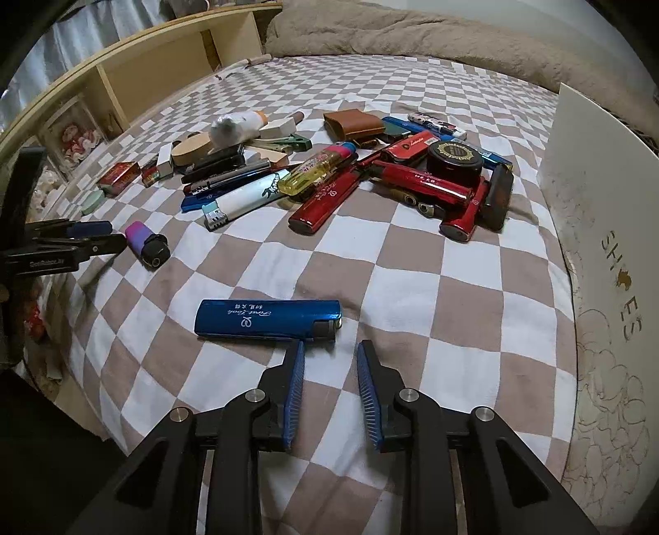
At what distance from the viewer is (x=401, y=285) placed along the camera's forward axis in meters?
0.14

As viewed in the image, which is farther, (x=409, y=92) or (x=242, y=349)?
(x=409, y=92)

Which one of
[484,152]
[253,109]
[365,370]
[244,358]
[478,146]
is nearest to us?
[365,370]

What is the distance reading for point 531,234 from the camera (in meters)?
0.14

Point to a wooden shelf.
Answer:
(164, 69)

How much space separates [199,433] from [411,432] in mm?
65

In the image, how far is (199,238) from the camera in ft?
0.60

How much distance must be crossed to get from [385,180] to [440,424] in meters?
0.17

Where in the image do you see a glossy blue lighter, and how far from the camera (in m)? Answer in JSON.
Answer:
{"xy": [263, 319], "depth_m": 0.123}

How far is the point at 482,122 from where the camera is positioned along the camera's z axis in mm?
258

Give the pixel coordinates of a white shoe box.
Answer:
(597, 205)

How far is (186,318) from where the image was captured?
13.8 centimetres

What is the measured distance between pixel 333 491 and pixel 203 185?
9.70 inches

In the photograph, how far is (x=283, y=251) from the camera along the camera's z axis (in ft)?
0.53

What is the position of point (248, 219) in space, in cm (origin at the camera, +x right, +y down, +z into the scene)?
(-6.6, -5.1, 18.9)

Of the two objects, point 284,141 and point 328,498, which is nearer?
point 328,498

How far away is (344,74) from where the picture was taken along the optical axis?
0.46 m

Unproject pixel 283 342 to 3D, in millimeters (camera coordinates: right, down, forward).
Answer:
(-24, 30, 124)

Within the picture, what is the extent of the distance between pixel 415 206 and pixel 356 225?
0.167 feet

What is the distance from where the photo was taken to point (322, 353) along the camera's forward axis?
119 mm
